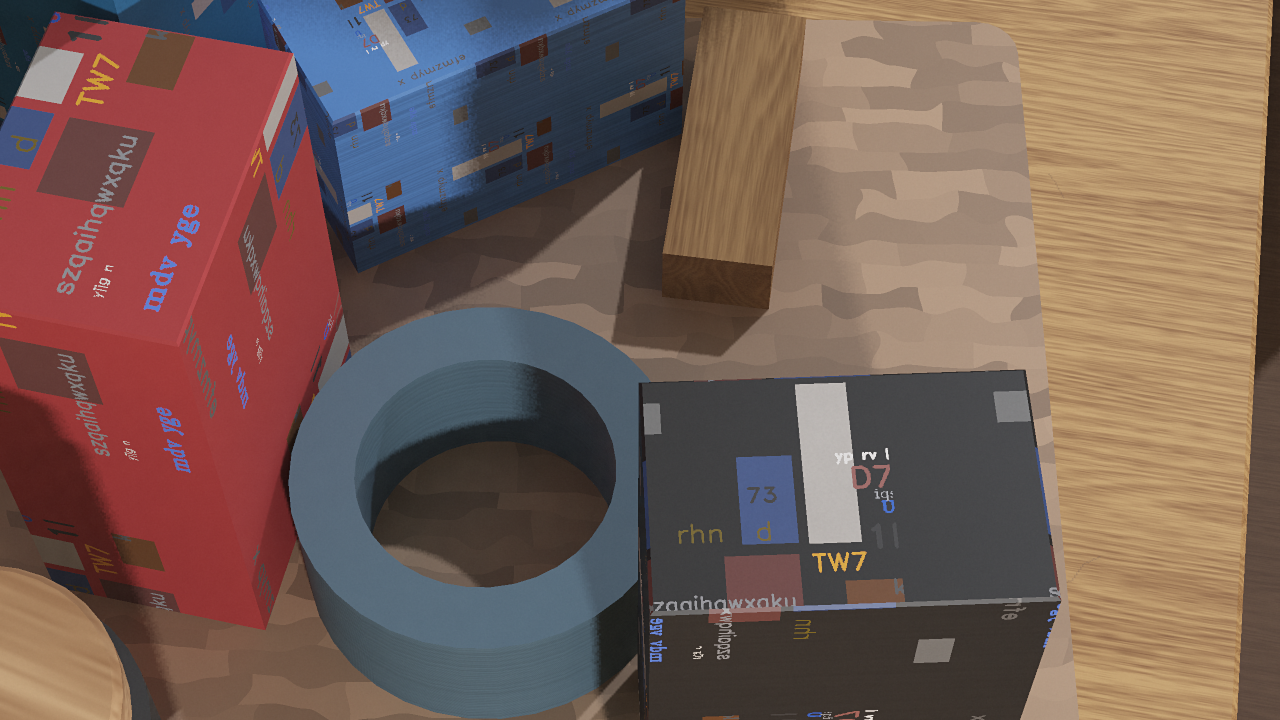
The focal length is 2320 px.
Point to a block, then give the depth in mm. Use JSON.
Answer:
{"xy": [734, 159], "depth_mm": 762}

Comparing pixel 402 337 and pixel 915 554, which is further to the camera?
pixel 402 337

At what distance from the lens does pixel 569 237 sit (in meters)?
0.78

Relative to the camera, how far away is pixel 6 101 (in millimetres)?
699

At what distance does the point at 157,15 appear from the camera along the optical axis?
2.100ft

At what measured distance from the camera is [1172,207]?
78.3cm

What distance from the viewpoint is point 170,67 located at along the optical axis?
0.61 meters

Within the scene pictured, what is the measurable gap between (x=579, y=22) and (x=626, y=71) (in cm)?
3.7

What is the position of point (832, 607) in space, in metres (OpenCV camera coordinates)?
(0.043, 0.056, 0.523)

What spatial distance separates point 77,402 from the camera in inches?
23.61

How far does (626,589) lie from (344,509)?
0.09 meters

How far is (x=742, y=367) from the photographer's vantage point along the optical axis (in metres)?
0.75

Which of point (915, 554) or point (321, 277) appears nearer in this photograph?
point (915, 554)

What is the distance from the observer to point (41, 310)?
1.864ft

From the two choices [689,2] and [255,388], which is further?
[689,2]

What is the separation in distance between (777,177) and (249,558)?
0.22 metres

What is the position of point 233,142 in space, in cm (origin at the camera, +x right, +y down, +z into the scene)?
(-10.5, -5.6, 59.6)

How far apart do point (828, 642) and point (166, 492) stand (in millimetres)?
199
